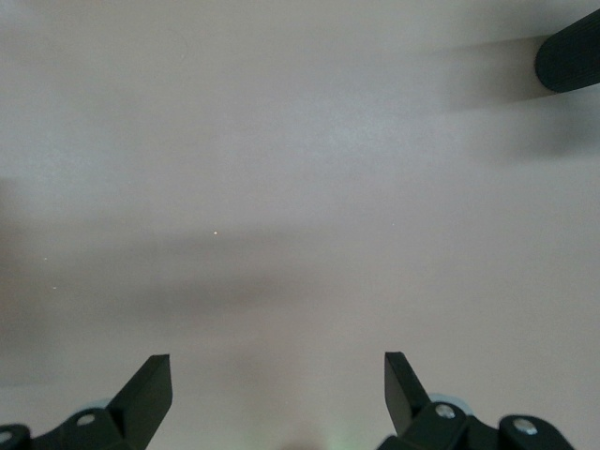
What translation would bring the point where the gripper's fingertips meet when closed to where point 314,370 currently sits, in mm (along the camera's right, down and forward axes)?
(34, 211, 515)

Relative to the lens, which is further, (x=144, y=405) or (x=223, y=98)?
(x=223, y=98)

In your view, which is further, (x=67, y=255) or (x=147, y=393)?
(x=67, y=255)

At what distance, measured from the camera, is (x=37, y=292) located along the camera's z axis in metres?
0.659

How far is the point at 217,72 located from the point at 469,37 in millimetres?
420

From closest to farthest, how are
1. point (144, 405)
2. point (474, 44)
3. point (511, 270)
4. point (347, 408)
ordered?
point (144, 405) < point (474, 44) < point (511, 270) < point (347, 408)

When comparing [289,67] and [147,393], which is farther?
[289,67]

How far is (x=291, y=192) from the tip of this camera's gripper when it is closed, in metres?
0.482

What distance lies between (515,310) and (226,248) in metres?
0.536

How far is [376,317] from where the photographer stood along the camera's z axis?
66.2cm

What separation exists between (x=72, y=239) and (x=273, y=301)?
37.6 cm

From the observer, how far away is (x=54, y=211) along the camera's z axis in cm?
63.7

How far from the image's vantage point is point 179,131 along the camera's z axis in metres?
0.616

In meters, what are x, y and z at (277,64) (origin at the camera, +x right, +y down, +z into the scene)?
(-0.042, -0.269, 0.600)

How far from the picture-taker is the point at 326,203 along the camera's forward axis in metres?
0.633

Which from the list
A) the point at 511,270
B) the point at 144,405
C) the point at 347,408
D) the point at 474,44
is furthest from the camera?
the point at 347,408

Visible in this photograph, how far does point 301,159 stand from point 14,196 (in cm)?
51.0

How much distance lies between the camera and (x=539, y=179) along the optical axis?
62.3cm

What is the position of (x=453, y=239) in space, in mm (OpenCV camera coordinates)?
(267, 23, 640)

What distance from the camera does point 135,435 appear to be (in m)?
0.120

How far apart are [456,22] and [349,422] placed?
738 millimetres

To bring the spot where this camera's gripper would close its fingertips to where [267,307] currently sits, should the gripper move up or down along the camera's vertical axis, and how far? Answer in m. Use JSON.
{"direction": "down", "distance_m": 0.089}

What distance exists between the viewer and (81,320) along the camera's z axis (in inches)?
26.23

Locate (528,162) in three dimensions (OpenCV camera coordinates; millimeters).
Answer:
(389, -110, 619)

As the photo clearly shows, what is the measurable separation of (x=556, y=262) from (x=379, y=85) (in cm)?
44.6

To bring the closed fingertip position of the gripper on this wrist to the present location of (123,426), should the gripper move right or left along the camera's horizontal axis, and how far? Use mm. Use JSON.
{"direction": "left", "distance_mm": 45}

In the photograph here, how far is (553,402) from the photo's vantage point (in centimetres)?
68.3
